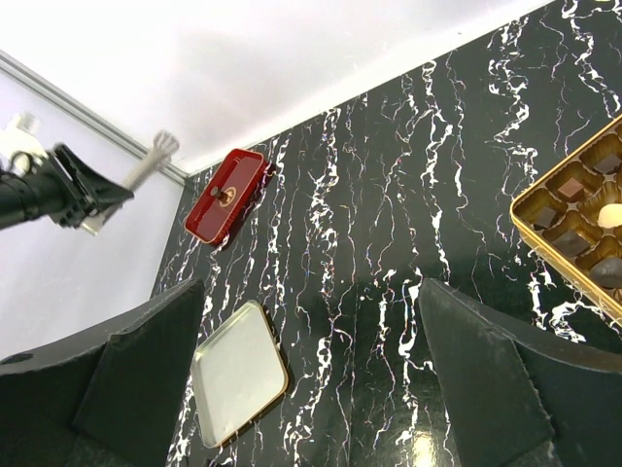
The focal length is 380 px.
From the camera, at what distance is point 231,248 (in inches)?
32.04

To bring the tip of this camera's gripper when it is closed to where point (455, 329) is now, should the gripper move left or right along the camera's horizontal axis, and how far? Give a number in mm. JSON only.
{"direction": "right", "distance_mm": 43}

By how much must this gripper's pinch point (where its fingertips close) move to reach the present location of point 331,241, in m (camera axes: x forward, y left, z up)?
(0.499, -0.030, 0.013)

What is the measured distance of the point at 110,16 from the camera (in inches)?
28.23

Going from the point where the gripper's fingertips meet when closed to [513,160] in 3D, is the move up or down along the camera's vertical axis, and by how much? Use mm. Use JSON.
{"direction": "up", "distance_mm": 125}

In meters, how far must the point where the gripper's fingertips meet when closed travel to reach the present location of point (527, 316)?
0.37

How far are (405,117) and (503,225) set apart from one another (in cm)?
28.7

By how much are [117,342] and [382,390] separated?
450 mm

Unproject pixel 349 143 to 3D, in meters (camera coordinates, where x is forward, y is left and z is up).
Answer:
(0.734, -0.066, 0.181)

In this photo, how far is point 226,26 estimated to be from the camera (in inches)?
28.10

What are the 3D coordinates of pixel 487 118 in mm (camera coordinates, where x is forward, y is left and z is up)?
(569, -259, 180)

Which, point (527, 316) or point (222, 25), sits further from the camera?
point (222, 25)

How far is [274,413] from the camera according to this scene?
0.56 metres

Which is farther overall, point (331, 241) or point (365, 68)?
point (365, 68)

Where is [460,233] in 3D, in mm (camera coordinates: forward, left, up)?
(513, -196, 6)

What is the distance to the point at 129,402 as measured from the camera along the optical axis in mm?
91

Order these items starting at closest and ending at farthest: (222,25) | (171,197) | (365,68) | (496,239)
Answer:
(496,239), (222,25), (365,68), (171,197)

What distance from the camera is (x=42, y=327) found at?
0.79 m

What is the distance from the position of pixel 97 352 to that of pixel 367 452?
1.508 ft

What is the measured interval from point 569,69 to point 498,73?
0.326 feet

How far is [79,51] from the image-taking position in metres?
0.79

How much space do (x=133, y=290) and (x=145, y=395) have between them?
960 mm

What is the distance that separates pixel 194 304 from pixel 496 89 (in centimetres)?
60.5

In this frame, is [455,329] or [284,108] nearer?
[455,329]

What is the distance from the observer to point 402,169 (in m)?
0.62

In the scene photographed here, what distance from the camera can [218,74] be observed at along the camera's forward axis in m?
0.81

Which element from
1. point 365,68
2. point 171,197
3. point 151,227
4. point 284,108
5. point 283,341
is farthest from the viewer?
point 171,197
